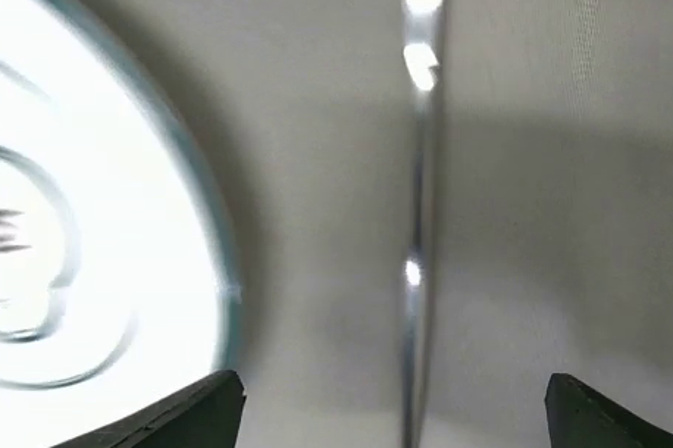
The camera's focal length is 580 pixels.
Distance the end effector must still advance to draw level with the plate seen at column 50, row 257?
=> 4.4 cm
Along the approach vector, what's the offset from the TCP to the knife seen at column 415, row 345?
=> 2.5 cm
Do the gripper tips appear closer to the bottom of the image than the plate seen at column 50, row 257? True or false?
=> True
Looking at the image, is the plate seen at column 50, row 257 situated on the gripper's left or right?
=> Left
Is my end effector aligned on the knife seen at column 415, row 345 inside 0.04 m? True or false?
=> True
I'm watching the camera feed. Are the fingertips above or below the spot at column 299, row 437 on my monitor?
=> Above
